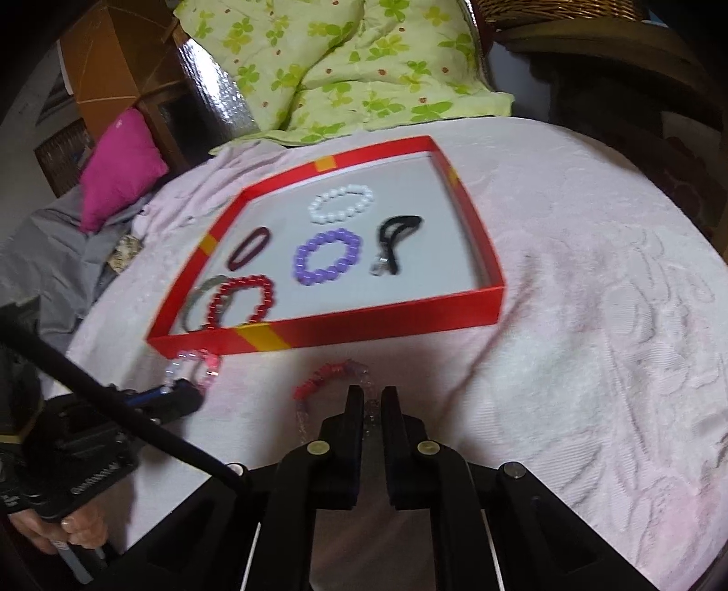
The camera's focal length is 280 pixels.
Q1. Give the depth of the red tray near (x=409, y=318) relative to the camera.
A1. 14.3 centimetres

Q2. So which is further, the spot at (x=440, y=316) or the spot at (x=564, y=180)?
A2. the spot at (x=564, y=180)

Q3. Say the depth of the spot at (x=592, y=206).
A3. 19.0 centimetres

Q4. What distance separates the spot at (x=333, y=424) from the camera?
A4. 9.2 centimetres

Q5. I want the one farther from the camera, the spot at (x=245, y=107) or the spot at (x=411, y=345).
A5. the spot at (x=245, y=107)

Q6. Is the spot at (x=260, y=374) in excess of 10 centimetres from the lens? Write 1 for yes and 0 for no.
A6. 1

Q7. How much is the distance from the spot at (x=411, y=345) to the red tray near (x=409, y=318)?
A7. 1.7 centimetres

